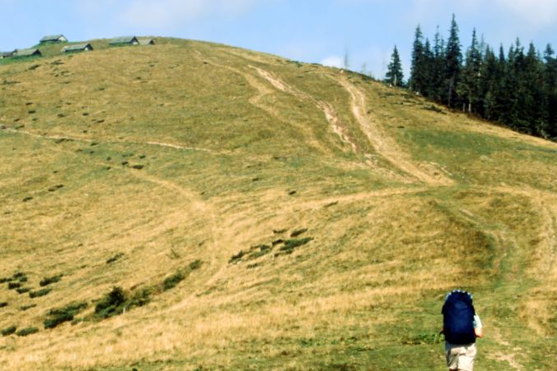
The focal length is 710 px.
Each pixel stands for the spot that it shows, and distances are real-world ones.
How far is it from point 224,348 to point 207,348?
769 millimetres

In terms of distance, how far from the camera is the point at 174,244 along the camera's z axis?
184 ft

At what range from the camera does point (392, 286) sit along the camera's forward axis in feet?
118

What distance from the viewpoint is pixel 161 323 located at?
37.0 m

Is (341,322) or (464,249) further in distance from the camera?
(464,249)

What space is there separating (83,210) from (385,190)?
1225 inches

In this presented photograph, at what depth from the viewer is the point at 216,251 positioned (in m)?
52.1

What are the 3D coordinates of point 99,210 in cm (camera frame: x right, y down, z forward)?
(-1770, 249, 7045)

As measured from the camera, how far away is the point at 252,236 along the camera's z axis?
53556mm

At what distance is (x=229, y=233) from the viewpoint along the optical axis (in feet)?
184

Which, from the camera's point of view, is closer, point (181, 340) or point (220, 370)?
point (220, 370)

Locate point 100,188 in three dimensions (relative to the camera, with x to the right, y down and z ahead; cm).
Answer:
(-1925, 33, 7702)

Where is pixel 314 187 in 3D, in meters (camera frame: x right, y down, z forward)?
(3.25, 0.20, 64.61)

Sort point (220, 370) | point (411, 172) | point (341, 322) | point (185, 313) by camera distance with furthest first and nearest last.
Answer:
point (411, 172) > point (185, 313) > point (341, 322) > point (220, 370)

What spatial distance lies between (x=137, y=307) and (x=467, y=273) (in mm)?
19657

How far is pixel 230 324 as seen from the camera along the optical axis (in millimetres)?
31393

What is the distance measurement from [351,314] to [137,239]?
33013 millimetres

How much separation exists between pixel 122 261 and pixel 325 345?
3200 centimetres

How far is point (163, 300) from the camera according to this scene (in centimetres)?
4388

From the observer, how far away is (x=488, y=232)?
43.7 meters

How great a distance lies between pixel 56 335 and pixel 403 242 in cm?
2102

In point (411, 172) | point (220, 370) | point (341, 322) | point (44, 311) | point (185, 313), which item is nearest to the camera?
point (220, 370)

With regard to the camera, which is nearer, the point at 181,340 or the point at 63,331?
the point at 181,340
